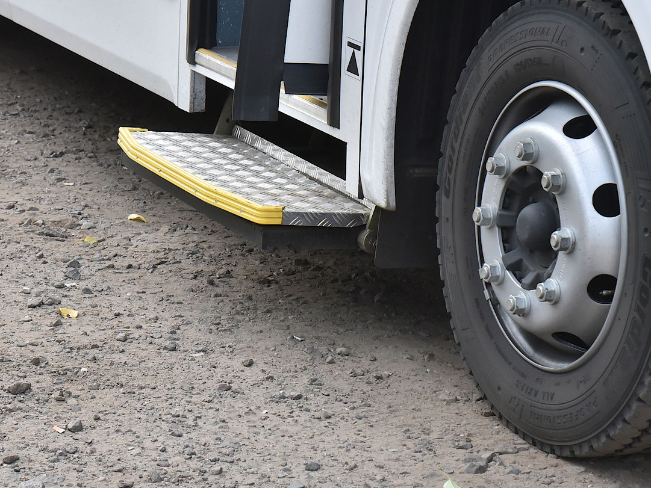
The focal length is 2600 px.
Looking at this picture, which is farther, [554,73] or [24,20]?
[24,20]

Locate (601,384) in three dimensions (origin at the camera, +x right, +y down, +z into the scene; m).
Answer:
(0.55, 0.28, 5.12)

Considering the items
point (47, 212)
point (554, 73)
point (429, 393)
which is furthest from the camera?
point (47, 212)

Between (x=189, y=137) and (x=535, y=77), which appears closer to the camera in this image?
(x=535, y=77)

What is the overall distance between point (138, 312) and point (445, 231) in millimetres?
1400

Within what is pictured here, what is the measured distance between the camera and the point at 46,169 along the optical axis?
32.1 ft

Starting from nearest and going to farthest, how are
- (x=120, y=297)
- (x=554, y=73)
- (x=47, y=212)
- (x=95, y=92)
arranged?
(x=554, y=73)
(x=120, y=297)
(x=47, y=212)
(x=95, y=92)

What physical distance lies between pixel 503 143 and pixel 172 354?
1.45m

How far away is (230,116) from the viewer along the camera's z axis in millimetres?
7822

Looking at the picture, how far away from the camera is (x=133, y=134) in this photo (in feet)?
25.4

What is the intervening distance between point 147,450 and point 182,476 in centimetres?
24

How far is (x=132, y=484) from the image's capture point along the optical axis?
532 centimetres

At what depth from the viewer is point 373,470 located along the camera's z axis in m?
5.53

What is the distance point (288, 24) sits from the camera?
6.56 m

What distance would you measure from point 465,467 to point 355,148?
112cm

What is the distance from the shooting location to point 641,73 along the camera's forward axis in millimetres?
4882

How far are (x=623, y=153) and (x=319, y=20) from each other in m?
1.79

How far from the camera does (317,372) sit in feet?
21.5

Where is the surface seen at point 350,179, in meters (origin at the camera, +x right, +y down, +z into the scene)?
(0.06, -0.16, 6.47)

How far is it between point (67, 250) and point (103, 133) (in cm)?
257

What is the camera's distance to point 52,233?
847 cm

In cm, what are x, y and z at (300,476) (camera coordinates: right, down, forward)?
(-5, 49, 544)

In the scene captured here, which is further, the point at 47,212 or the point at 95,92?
the point at 95,92
